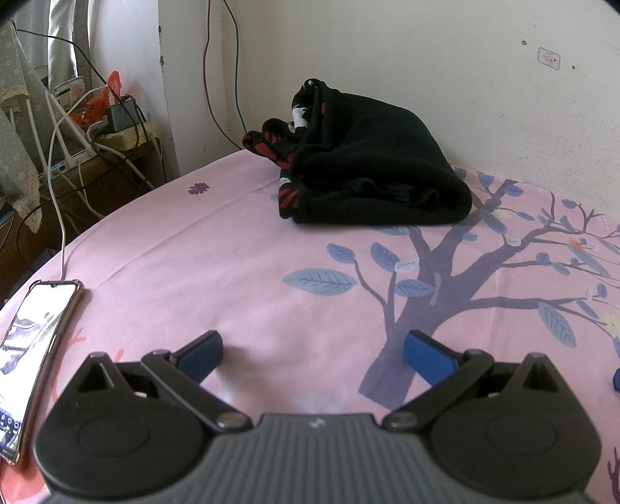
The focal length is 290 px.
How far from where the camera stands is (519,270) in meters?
0.188

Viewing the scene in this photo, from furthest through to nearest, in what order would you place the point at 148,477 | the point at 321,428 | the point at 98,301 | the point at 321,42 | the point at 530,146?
1. the point at 321,42
2. the point at 530,146
3. the point at 98,301
4. the point at 321,428
5. the point at 148,477

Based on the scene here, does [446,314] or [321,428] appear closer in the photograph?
[321,428]

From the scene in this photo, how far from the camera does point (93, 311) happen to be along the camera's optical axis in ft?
0.541

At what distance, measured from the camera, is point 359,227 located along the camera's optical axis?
0.234 m

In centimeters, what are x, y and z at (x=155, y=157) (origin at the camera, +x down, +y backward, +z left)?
(-20.0, -44.8, 30.4)

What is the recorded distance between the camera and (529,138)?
0.960ft

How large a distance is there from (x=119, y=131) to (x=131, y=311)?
42.0 centimetres

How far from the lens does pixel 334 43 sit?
348 mm

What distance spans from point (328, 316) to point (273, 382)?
0.168 ft

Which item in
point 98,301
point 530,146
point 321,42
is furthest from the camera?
point 321,42

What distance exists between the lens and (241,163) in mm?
370

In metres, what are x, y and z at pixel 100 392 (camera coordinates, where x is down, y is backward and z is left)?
(0.035, -0.058, 0.061)

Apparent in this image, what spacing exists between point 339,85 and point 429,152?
23.6 cm

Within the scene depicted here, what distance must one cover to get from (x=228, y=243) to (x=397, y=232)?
136 millimetres

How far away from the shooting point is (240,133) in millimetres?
524

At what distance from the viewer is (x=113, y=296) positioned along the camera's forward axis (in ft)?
0.580

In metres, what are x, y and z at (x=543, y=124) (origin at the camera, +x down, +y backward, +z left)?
(-0.194, -0.268, -0.308)

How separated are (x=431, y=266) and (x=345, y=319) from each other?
7.7 centimetres

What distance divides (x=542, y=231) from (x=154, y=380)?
0.338m

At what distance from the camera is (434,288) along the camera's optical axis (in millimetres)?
175

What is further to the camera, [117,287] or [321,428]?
[117,287]

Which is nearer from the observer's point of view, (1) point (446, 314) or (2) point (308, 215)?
(1) point (446, 314)
